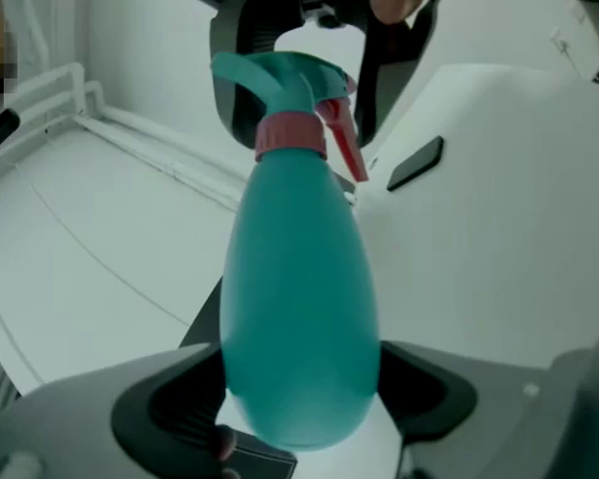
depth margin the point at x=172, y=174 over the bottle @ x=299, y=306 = 0.71 meters
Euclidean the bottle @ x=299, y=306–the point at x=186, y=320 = 0.60 meters
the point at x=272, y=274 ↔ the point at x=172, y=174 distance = 0.98 meters
